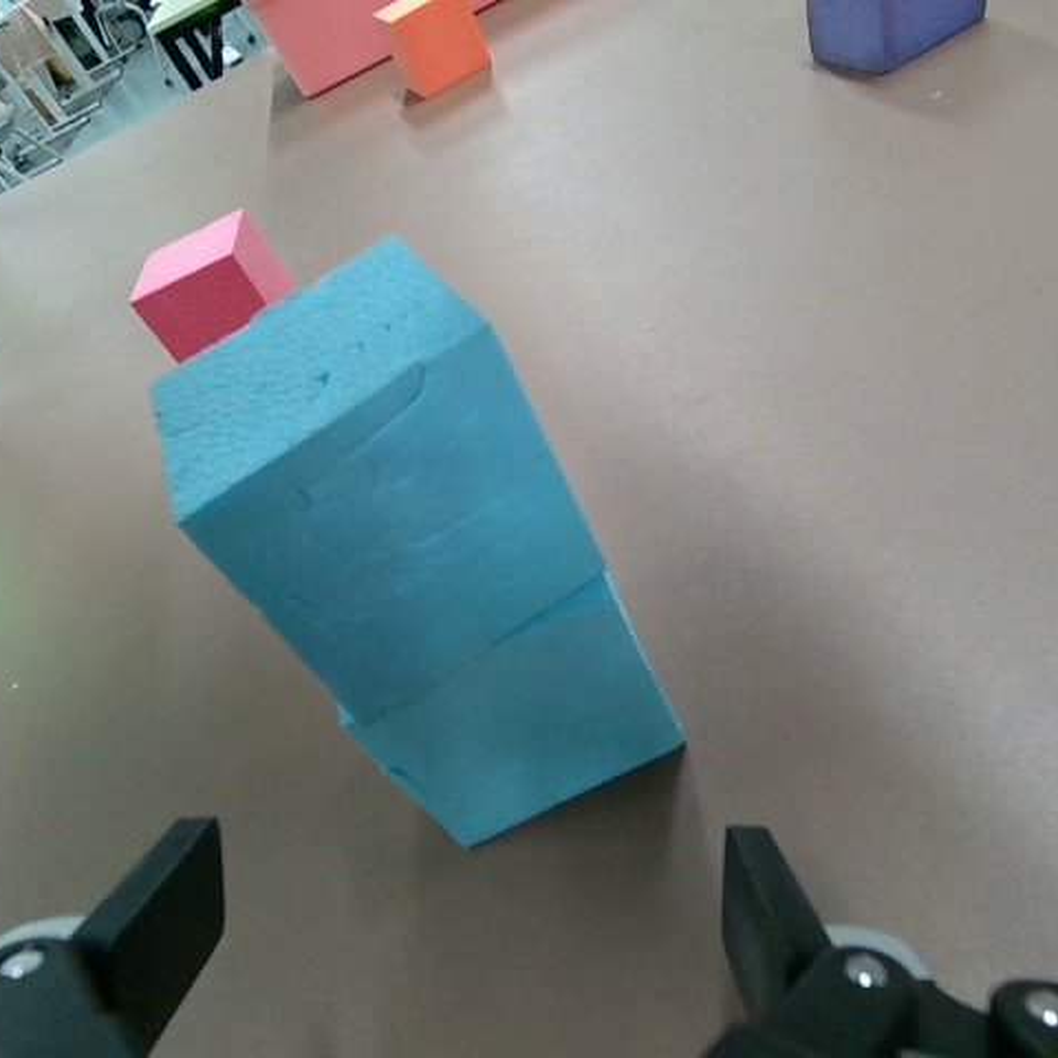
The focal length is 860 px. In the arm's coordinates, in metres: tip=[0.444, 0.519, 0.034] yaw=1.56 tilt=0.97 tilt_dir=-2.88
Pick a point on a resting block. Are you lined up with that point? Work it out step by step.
Resting block: at (862, 34)
Going straight down, the gripper lands at: (561, 924)
Gap right in the picture ≈ 0.179 m
Gap up in the picture ≈ 0.384 m
Picture right, in the arm's axes = (cos(yaw), sin(yaw)) = (cos(1.56), sin(1.56)) = (0.011, 1.000)
Picture up, in the arm's axes = (-sin(yaw), cos(yaw)) = (-1.000, 0.011)
Move = gap right * picture right + gap up * picture up = 0.179 * (0.011, 1.000) + 0.384 * (-1.000, 0.011) = (-0.382, 0.183) m
New position = tip + move = (0.444, 0.519) + (-0.382, 0.183) = (0.062, 0.702) m
Distance to move = sqrt((-0.382)^2 + 0.183^2) = 0.424 m
Lined up (within 0.02 m)? 0.424 >= 0.02, so no
